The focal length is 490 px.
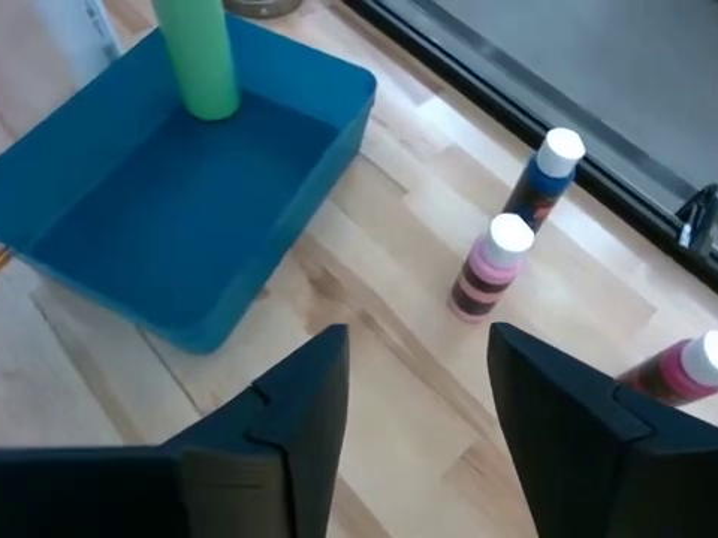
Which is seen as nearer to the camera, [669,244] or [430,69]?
[669,244]

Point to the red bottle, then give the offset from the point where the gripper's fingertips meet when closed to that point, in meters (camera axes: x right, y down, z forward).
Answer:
(688, 368), offset (0.171, 0.039, 0.157)

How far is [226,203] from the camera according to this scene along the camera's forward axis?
39.9 cm

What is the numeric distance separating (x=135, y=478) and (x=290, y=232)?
1.059ft

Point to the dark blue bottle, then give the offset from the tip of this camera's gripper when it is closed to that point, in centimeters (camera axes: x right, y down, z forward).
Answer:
[546, 174], offset (11.5, -8.4, 22.4)

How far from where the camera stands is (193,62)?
1.278 feet

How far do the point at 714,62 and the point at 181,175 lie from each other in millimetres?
2301

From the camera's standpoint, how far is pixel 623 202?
1.330ft

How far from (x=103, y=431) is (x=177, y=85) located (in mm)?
289

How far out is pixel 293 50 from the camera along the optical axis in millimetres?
403

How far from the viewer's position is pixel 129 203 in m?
0.39

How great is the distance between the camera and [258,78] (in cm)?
44.5

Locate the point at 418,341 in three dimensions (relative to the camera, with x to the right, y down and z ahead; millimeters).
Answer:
(43, 52, 353)

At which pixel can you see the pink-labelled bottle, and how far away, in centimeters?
[491, 266], 29.5 centimeters

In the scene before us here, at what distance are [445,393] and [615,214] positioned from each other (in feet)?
0.75

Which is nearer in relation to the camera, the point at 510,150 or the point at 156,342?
the point at 156,342

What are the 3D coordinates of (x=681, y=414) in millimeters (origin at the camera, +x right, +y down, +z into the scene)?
(44, 20, 64)

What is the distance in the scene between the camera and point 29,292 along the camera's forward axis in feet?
1.17

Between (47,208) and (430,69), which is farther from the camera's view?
(430,69)

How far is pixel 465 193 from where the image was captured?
1.375ft
